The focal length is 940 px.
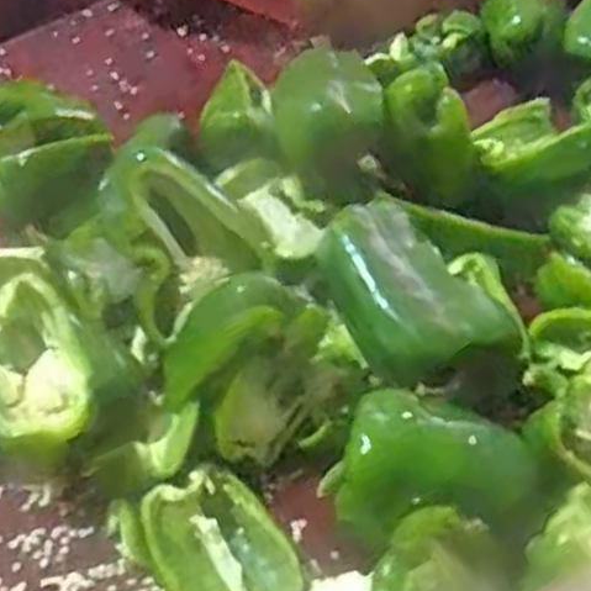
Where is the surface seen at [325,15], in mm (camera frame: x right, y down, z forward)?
(24, -230, 763)

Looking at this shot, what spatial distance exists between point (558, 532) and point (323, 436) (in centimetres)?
13.6

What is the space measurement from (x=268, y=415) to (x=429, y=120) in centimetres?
22.4

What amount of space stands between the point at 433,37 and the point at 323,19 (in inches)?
3.63

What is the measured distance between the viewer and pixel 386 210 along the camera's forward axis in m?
0.55

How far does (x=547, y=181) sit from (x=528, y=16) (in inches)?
6.19

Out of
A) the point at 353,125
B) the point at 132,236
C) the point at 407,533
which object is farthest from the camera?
the point at 353,125

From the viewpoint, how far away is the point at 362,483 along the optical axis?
1.519ft

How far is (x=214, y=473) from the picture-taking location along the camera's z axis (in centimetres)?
50.0

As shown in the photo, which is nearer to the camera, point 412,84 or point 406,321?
point 406,321

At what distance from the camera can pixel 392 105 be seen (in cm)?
60.0

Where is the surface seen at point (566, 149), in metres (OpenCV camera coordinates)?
(0.183, -0.098, 0.628)

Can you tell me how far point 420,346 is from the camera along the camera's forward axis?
0.49m

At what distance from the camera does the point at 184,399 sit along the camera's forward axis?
503 mm

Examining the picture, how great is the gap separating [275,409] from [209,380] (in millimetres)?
40

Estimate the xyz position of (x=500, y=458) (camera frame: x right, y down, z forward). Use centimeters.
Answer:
(10.1, 8.0, 46.4)

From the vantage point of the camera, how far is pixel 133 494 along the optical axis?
49.0 cm

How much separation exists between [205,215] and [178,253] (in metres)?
0.05

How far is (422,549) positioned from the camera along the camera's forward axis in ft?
1.41

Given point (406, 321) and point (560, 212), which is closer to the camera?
point (406, 321)

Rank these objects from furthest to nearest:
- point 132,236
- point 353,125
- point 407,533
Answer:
point 353,125 → point 132,236 → point 407,533

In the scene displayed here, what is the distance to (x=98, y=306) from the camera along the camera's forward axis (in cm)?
55.5

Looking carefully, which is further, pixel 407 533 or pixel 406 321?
pixel 406 321
